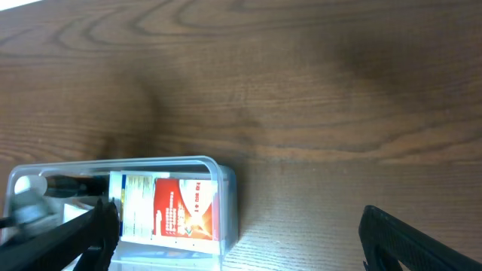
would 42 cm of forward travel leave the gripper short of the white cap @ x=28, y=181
no

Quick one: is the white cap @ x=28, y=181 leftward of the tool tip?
yes

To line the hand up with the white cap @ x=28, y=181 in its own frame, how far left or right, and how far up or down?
26.2 cm left, 10.7 cm down

